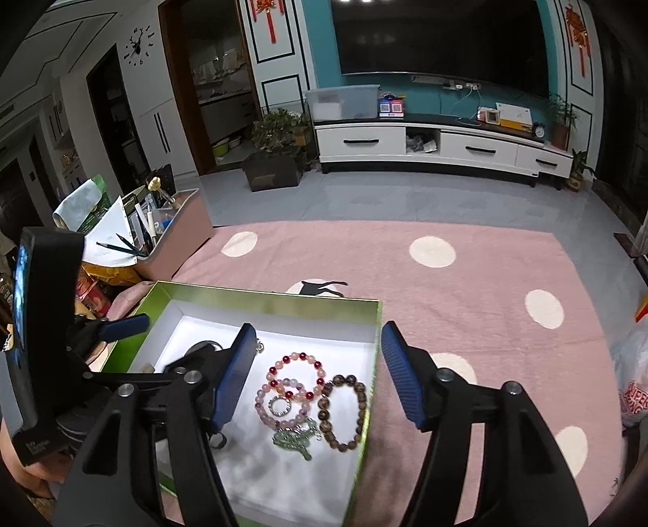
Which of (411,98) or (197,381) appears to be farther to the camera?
(411,98)

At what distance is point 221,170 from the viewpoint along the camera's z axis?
7.690 ft

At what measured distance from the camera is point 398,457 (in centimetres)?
15.9

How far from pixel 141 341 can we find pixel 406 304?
1.085 feet

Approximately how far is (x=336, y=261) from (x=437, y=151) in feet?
4.959

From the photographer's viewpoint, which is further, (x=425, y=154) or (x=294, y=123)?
(x=294, y=123)

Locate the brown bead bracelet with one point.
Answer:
[342,409]

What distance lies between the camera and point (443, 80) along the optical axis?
1269 mm

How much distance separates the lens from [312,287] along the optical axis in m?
0.332

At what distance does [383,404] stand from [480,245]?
288 mm

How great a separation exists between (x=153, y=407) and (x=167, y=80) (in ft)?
9.186

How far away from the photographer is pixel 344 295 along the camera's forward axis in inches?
12.31

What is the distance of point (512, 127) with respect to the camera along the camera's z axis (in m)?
1.239

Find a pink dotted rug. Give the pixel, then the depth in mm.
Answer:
(465, 291), 281 mm

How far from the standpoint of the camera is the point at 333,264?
35.7 cm

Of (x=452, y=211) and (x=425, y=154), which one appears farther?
(x=425, y=154)

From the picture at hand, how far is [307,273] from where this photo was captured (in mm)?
353

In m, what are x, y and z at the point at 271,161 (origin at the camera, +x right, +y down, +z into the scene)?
(-0.333, -0.688, 1.571)

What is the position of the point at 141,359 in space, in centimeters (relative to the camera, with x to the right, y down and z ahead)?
(-22.3, 12.0, 23.5)

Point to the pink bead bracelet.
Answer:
(293,381)
